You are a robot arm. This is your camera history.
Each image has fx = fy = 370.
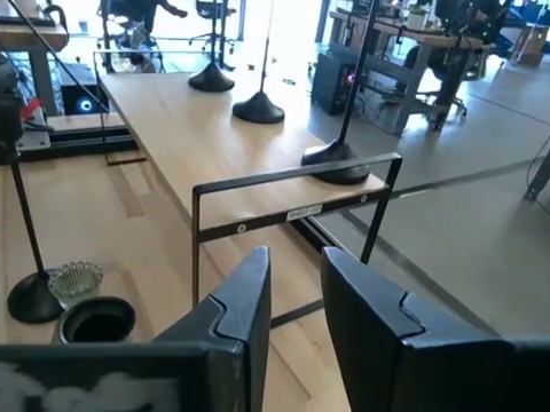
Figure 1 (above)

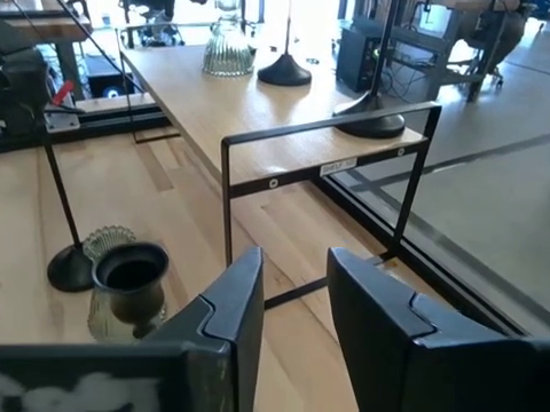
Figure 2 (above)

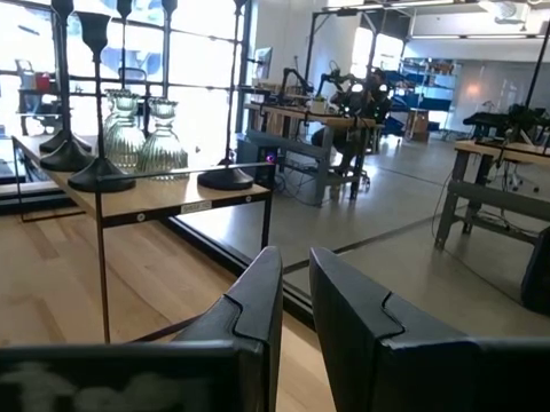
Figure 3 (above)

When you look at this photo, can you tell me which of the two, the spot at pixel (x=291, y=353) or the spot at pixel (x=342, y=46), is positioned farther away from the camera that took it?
The more distant is the spot at pixel (x=342, y=46).
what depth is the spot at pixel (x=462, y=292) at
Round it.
That's 2.32 m.
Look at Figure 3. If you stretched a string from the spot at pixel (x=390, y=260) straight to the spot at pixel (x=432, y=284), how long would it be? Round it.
Around 0.36 m.
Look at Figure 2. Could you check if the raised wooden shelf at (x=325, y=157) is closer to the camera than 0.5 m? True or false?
true
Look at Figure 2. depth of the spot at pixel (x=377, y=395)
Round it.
I'd estimate 0.08 m.
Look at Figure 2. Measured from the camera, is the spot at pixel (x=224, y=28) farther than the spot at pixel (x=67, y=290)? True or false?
true
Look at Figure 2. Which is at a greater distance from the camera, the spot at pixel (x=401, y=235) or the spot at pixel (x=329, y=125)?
That's the spot at pixel (x=401, y=235).
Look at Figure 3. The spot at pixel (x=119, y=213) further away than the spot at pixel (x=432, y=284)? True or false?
false
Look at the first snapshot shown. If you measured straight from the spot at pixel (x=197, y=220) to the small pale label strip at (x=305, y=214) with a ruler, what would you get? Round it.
I get 0.10 m.
